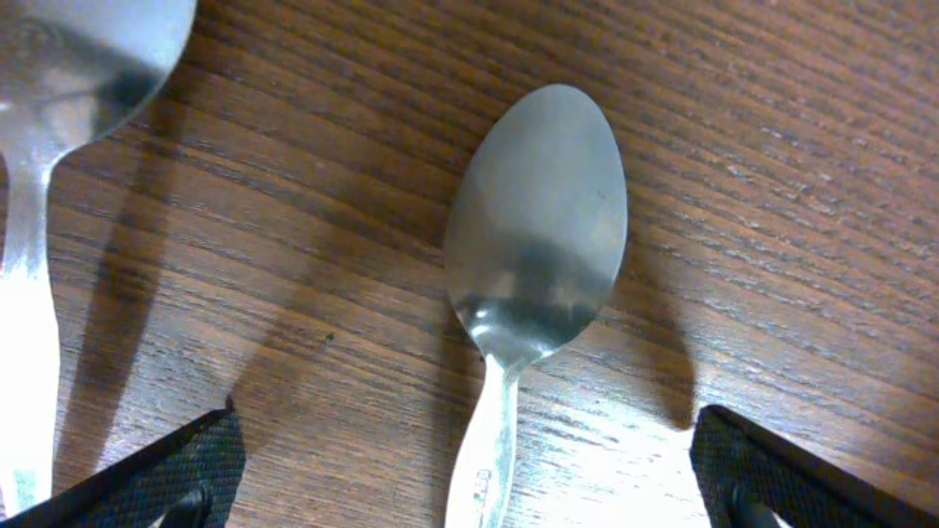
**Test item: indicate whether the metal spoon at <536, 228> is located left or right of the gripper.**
Right.

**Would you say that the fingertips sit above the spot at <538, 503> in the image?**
Yes.

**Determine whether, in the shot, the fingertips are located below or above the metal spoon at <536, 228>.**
Below.

